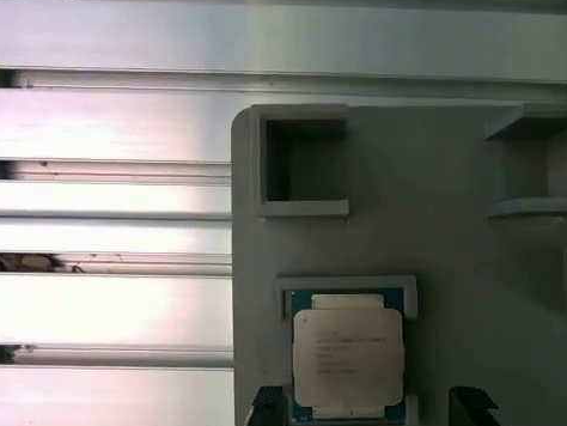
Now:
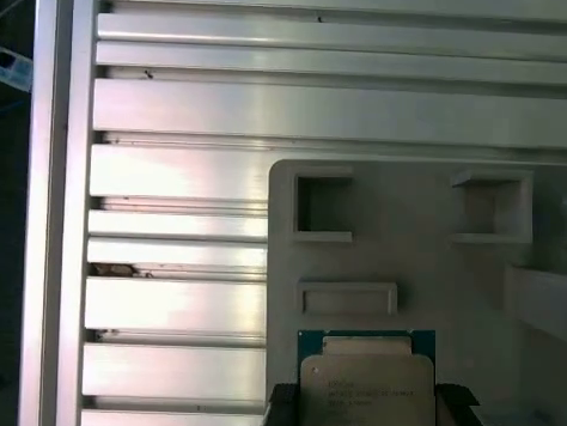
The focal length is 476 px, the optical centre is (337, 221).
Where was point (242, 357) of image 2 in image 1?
[204, 379]
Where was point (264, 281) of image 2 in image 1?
[231, 274]
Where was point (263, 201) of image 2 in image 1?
[229, 163]
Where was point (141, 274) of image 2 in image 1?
[66, 268]
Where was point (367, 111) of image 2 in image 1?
[372, 38]
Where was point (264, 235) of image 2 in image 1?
[230, 209]
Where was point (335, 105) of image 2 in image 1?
[327, 30]
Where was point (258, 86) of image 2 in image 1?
[226, 6]
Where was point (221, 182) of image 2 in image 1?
[177, 139]
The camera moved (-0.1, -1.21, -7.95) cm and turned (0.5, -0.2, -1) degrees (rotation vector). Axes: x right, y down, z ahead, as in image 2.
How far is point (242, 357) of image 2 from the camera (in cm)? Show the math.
In image 1: (204, 379)
Lens distortion: small
With the camera's turn undone = (204, 379) rotated by (-0.5, 0.2, 1) degrees = (203, 381)
Shift in x = 203 − 242 = -39 px
Pixels from centre = 203 − 337 = -134 px
Depth = (focal length × move right − pixels from centre × move ahead) / shift = (476 × (-0.1) − (-134) × (-7.95)) / (-39) = (-47.6 − 1065.3) / (-39) = -1112.9 / (-39) = 28.5 cm
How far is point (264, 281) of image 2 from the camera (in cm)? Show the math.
In image 1: (231, 274)
Lens distortion: small
With the camera's turn undone = (231, 274) rotated by (-0.5, 0.2, 1) degrees = (232, 276)
Shift in x = 232 − 264 = -32 px
Pixels from centre = 232 − 337 = -105 px
Depth = (focal length × move right − pixels from centre × move ahead) / shift = (476 × (-0.1) − (-105) × (-7.95)) / (-32) = (-47.6 − 834.75) / (-32) = -882.35 / (-32) = 27.6 cm
